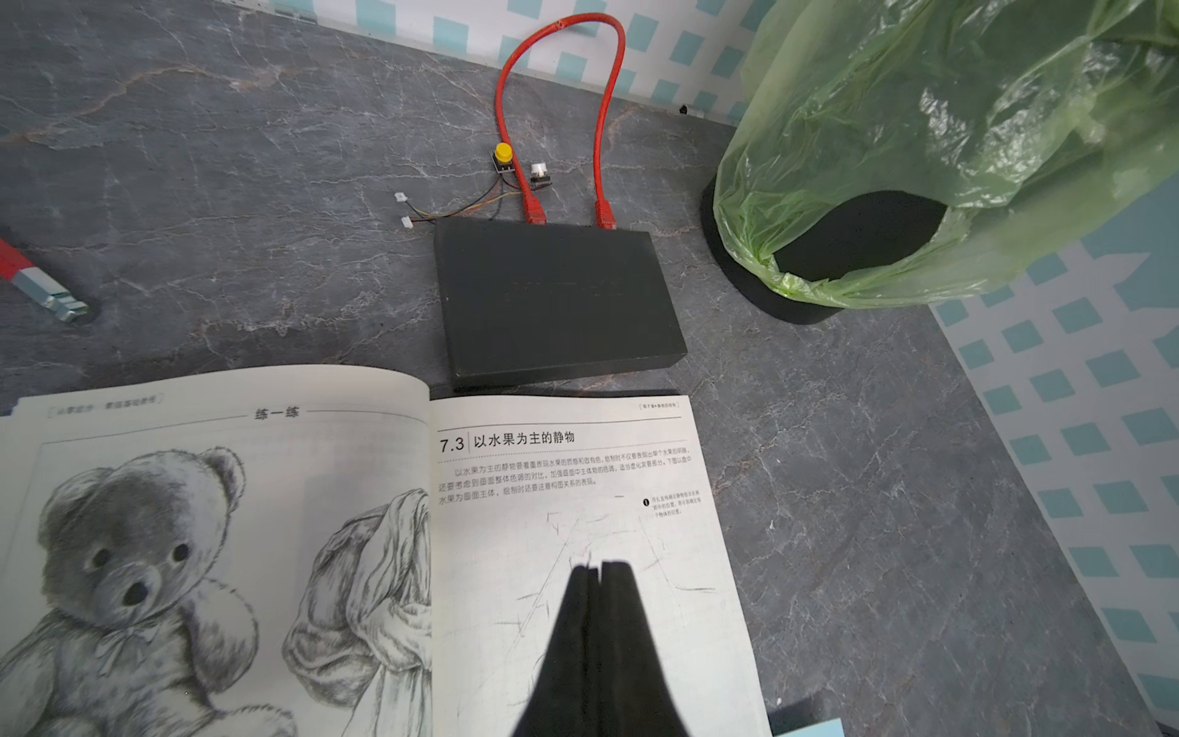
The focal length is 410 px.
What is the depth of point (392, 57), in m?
0.327
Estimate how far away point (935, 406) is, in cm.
43.9
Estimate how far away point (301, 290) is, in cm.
23.3
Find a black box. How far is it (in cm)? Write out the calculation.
Position in the image: (554, 295)
Endpoints: (552, 224), (569, 378)
Size in the image = √((569 - 552)² + (378 - 224)²) = 155 px
Real size ≈ 10.4 cm
Distance = focal length × real size / size in the image = 410 × 10.4 / 155 = 27.5 cm
